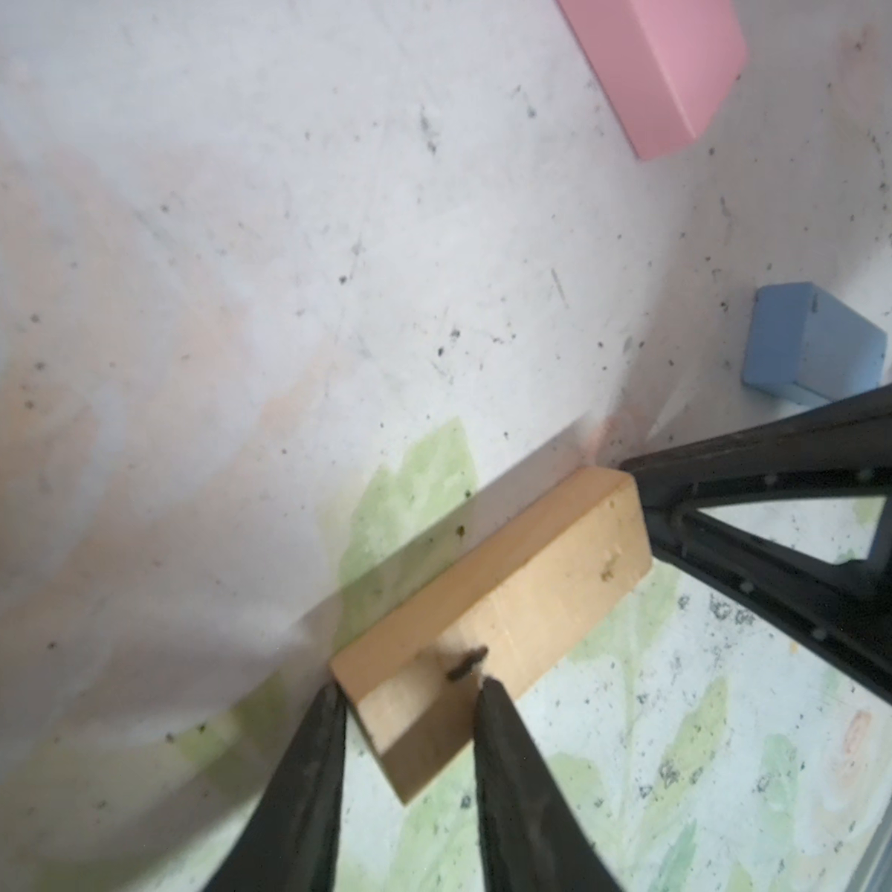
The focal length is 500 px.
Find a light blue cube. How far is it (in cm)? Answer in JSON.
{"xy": [815, 351], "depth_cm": 14.8}
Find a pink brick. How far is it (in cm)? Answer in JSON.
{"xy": [667, 50], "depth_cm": 10.4}
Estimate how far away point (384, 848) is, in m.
0.107
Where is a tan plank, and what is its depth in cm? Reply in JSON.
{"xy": [538, 583], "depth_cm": 10.1}
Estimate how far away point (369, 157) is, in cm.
8.9
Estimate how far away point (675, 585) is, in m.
0.151
